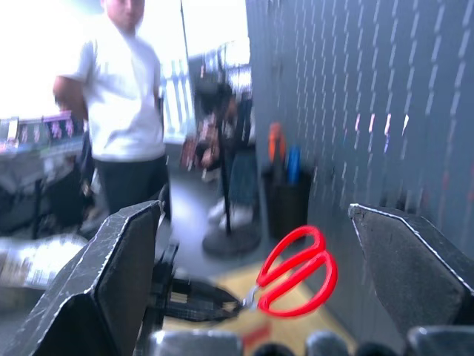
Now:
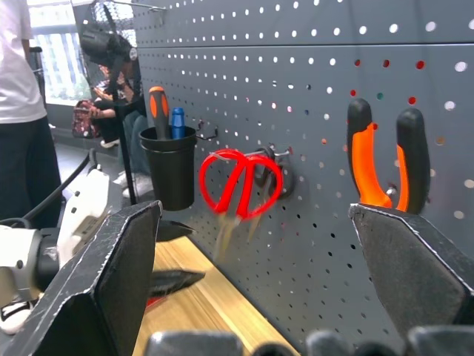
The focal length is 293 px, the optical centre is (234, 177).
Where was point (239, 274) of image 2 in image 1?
[349, 327]
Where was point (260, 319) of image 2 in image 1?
out of view
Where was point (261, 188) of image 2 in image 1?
hidden
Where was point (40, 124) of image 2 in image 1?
[160, 161]
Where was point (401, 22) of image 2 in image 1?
out of view
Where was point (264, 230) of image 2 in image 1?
hidden
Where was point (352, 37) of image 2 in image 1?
out of view
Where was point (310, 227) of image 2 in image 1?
hidden
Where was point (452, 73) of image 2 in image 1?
out of view
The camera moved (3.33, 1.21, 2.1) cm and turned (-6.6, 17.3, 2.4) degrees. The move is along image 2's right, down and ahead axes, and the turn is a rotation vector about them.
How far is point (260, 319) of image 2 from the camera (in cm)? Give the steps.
In image 1: out of view, so can't triangulate
Depth by eye ≈ 44.0 cm
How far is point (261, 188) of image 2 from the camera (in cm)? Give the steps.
In image 1: hidden, so can't triangulate
Depth by eye ≈ 36.2 cm
